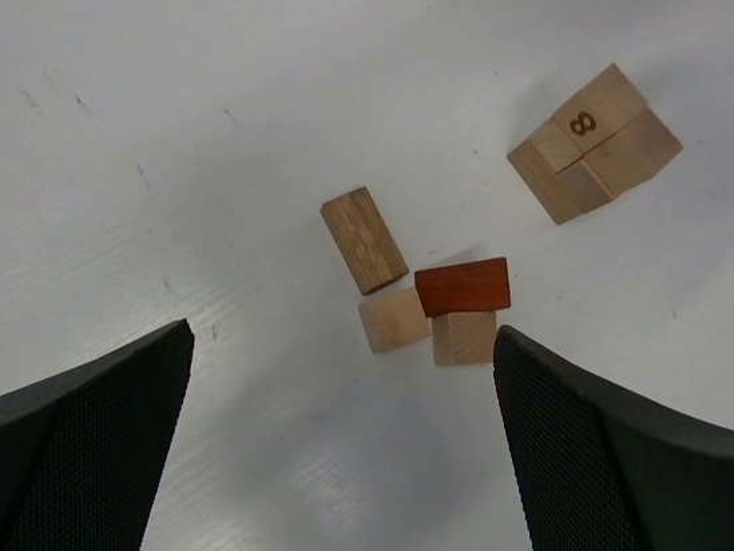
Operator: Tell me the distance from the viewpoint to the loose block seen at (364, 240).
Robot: around 31.4cm
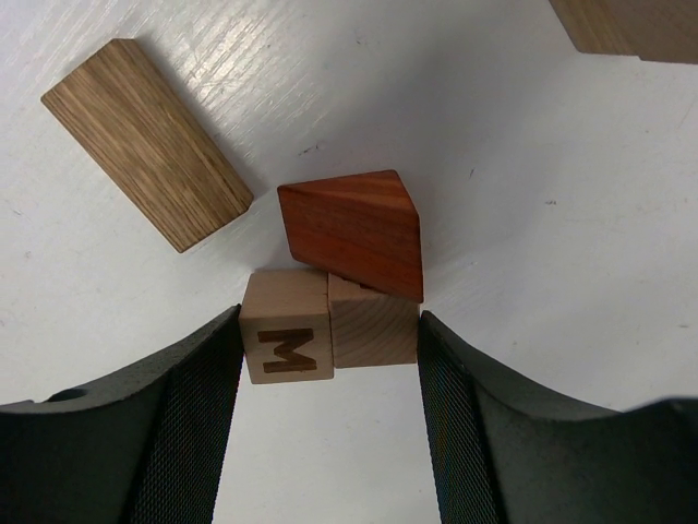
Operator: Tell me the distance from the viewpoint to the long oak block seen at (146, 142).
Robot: around 12.7cm
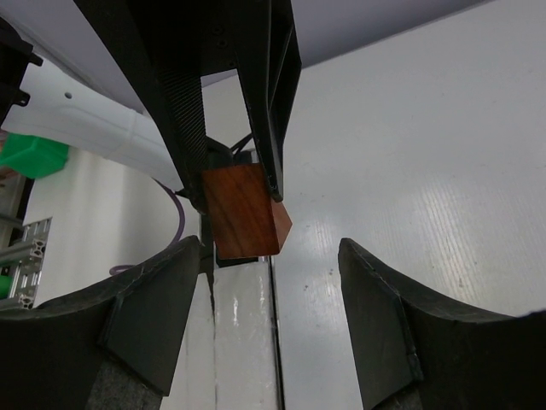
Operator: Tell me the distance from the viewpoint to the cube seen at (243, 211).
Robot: around 14.5cm
